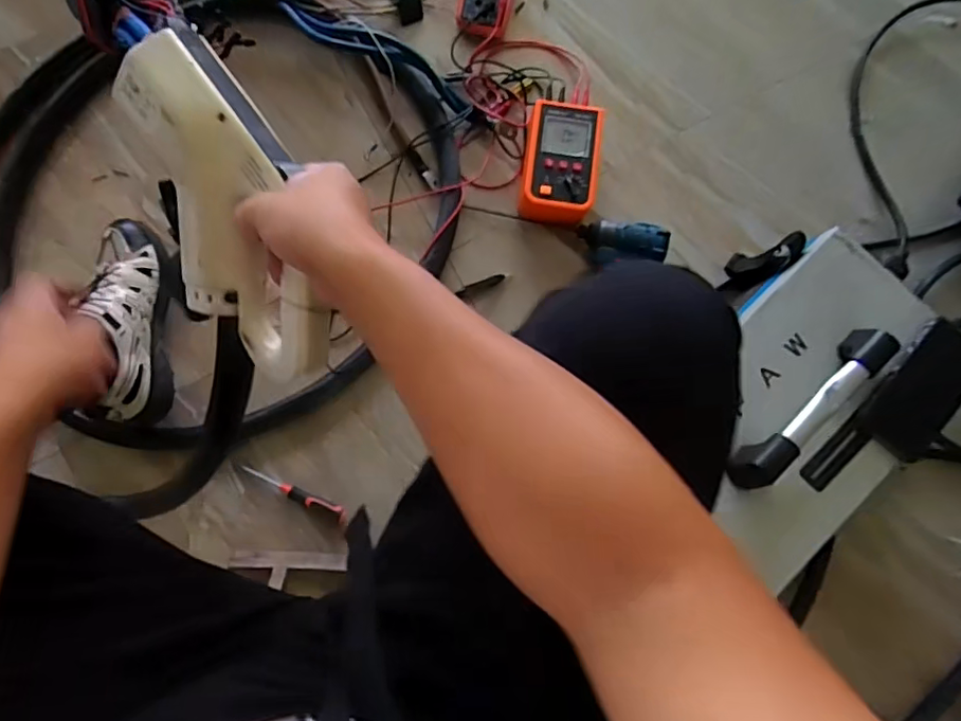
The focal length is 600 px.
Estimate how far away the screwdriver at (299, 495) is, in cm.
81.6
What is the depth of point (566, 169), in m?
0.847
